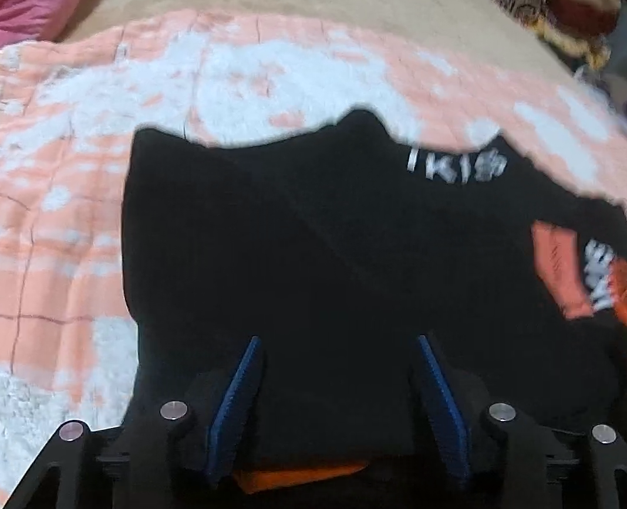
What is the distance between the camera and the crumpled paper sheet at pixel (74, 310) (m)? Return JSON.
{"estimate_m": null}
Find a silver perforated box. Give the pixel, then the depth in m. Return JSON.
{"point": null, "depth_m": null}
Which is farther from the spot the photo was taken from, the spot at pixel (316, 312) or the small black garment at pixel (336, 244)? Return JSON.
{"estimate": "small black garment at pixel (336, 244)"}
